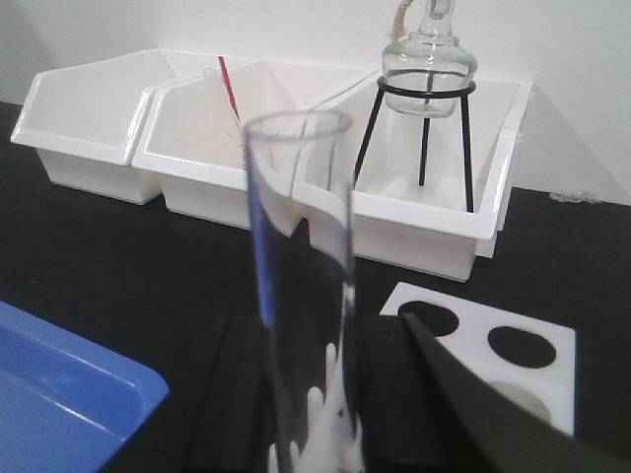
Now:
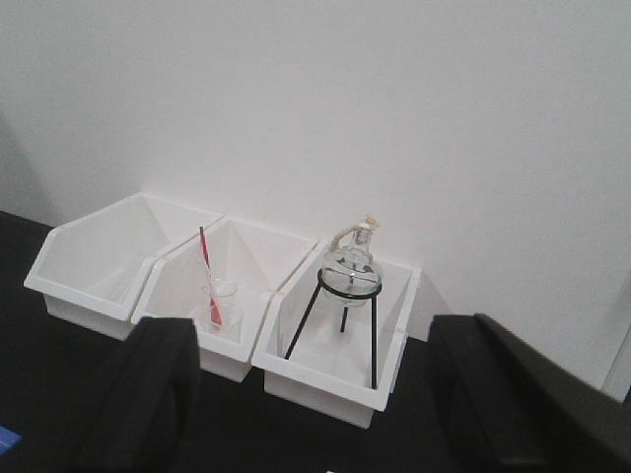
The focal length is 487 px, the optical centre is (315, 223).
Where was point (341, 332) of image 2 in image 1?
[420, 185]
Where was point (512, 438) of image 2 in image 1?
on the gripper
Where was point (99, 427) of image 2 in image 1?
on the gripper
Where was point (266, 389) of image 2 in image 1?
[313, 244]
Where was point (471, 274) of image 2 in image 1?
[612, 74]
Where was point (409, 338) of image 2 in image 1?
[517, 189]
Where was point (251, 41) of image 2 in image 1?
out of view
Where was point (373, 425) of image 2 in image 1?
[474, 276]
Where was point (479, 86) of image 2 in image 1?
out of view
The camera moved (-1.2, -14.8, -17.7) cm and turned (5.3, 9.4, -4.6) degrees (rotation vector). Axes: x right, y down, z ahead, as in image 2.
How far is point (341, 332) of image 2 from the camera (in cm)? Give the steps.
Same point in image 1: (420, 185)
Lens distortion: small
Corrected for the turn = (420, 185) rotated by (-5.3, -9.4, 4.6) degrees = (339, 236)
Parallax in y = 236 - 332 = -96 px
Pixels from centre = 236 - 223 = 13 px
Depth = (focal length * move down - pixels from centre * move ahead) / parallax = (487 * (-14.8) - 13 * (-17.7)) / (-96) = (-7207.6 - (-230.1)) / (-96) = -6977.5 / (-96) = 72.7 cm
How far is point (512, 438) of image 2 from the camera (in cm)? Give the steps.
Same point in image 1: it moves with the camera, so can't triangulate
Depth ≈ 8.0 cm
